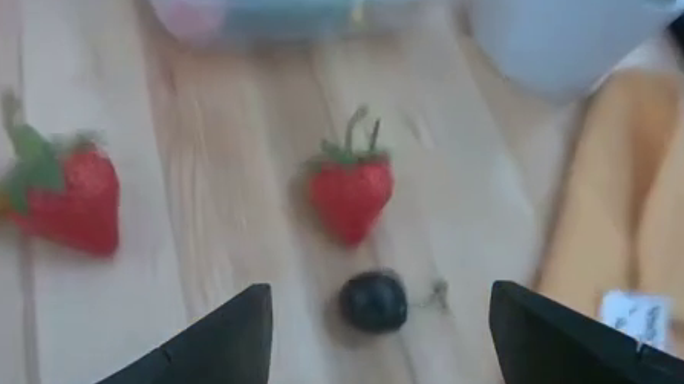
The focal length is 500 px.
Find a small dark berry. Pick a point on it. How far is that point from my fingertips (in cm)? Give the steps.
Where the fingertips would meet: pixel (384, 299), depth ≈ 10.9 cm
Small dark berry: pixel (375, 302), depth ≈ 17.5 cm
Ahead = object depth − fingertip depth = 17.5 − 10.9 = 6.6 cm
Right of the fingertips ≈ 0.3 cm
Down from the fingertips ≈ 1.2 cm
Total distance = √(ahead² + right² + down²) = √(6.6² + 0.3² + 1.2²) = 6.7 cm
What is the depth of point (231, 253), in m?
0.18
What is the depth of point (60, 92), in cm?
18.6
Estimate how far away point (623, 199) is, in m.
0.27
